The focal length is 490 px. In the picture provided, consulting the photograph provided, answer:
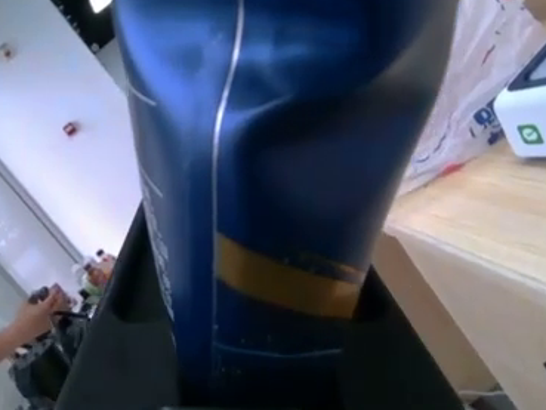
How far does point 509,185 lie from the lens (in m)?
0.422

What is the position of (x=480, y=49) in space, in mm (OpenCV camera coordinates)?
(196, -150, 497)

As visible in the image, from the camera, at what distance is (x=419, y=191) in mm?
519

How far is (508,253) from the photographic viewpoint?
357mm

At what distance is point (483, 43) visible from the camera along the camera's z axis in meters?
0.498

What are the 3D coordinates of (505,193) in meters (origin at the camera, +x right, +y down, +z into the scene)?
(0.183, -0.010, 0.419)

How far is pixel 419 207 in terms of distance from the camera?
49.1 centimetres

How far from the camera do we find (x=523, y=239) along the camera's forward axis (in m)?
0.360

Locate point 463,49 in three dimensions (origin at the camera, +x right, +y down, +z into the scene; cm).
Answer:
(18.3, -15.2, 50.1)

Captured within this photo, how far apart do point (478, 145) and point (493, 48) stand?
3.73 inches

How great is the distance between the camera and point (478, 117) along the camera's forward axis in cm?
49.5

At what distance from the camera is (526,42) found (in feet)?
1.643

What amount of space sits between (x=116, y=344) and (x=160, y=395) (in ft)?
0.040

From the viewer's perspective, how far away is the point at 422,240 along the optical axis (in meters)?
0.446
